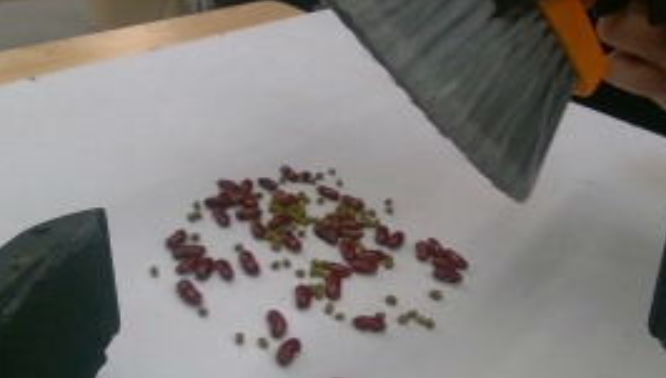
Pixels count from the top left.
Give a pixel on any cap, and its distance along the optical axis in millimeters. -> no cap visible
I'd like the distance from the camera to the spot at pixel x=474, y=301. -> 299 mm
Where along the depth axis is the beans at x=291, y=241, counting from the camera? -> 306 mm
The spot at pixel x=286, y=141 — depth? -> 406 mm
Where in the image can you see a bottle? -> not in view
